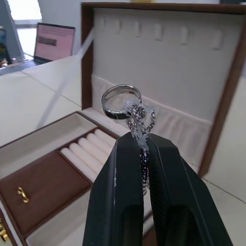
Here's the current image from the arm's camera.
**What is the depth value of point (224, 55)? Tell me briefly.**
Roughly 19 centimeters.

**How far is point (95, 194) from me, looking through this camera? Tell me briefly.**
I'd estimate 7 centimeters.

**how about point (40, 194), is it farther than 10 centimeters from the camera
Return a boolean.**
true

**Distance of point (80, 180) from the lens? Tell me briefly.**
The depth is 23 centimeters.

